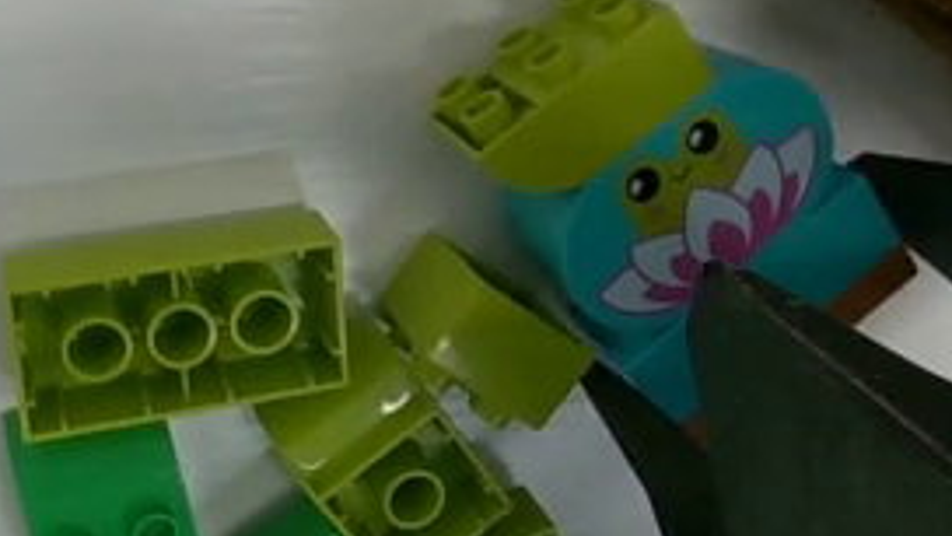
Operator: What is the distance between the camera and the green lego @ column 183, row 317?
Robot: I'd say 0.269 m.
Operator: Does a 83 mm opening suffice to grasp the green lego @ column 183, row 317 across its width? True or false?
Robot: True
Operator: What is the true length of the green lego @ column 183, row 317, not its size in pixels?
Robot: It's about 0.063 m long.
